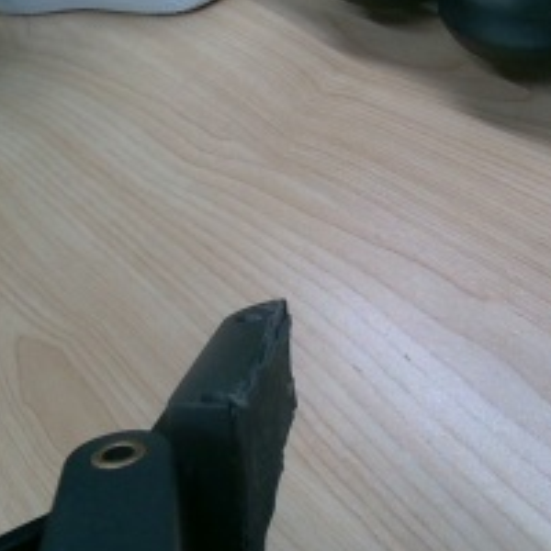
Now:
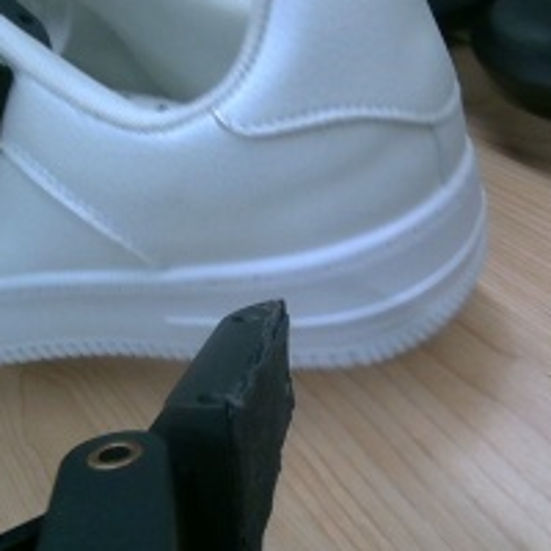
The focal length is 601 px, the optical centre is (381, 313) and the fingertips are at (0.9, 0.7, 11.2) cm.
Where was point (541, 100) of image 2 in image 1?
[507, 61]
